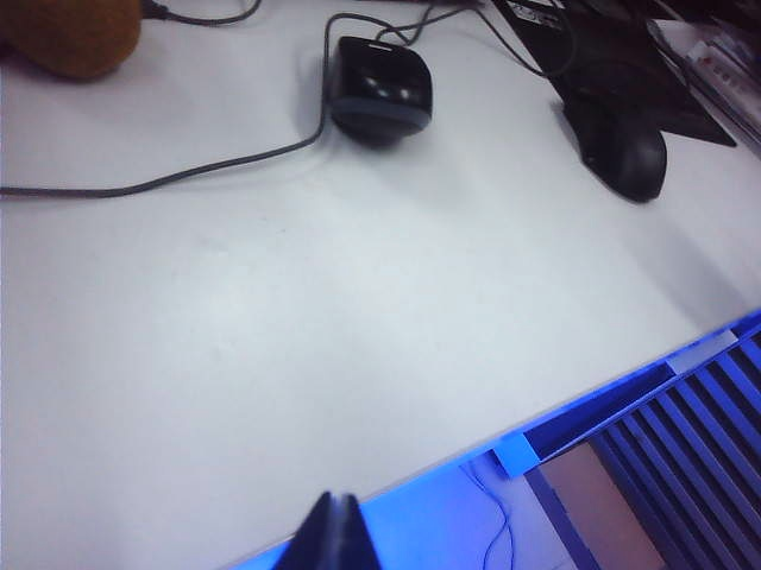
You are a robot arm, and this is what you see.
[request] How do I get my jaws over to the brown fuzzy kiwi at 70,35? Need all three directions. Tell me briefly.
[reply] 0.124 m to the left, 0.062 m up and 0.179 m forward.
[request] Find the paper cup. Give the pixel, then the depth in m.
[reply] I can't tell, because I don't see any paper cup.
